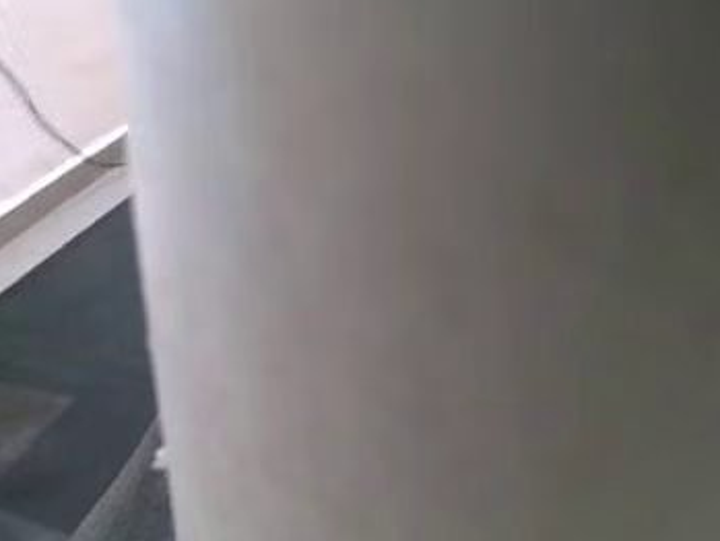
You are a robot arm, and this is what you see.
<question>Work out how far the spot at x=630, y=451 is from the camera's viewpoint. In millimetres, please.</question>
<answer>roughly 50mm</answer>
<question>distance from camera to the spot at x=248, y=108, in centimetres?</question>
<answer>roughly 4.9cm</answer>
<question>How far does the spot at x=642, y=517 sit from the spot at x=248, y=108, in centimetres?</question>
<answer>roughly 3.4cm</answer>
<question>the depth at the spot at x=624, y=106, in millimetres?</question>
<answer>roughly 43mm</answer>
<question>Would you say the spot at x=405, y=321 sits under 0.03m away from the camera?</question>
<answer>nope</answer>
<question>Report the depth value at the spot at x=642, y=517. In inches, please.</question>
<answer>roughly 2.0in</answer>
